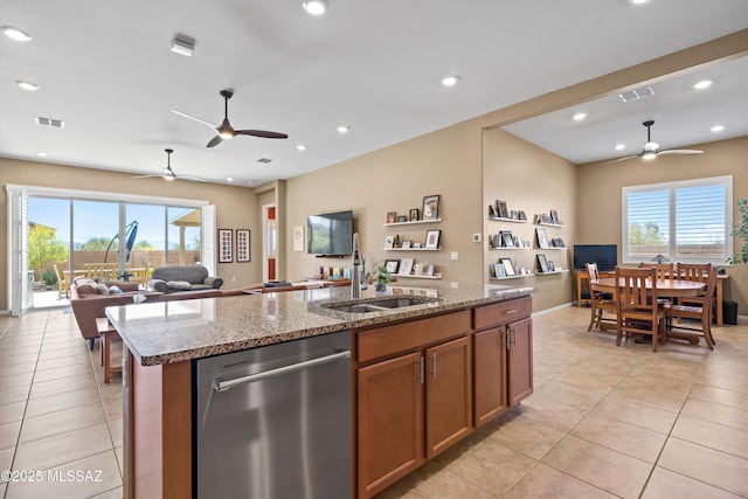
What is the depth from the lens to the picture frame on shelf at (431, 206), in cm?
532.0
